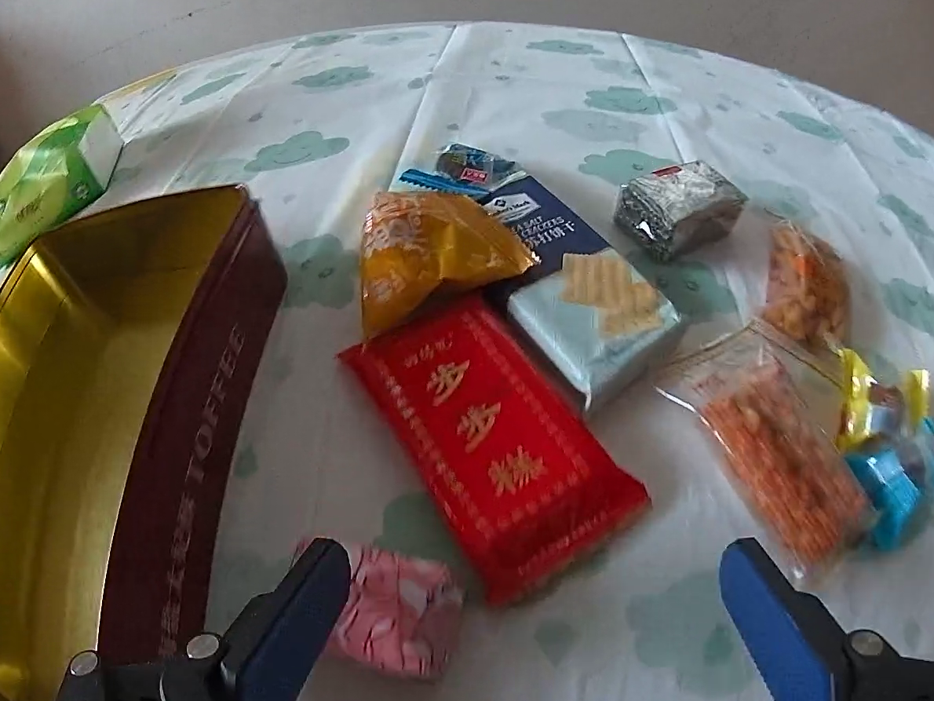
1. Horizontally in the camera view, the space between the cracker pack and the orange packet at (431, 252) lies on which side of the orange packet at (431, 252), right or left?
right
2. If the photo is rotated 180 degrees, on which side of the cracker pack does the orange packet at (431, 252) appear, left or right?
right
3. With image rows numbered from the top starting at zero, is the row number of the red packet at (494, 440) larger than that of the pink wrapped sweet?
no
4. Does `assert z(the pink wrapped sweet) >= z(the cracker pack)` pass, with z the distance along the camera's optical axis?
no
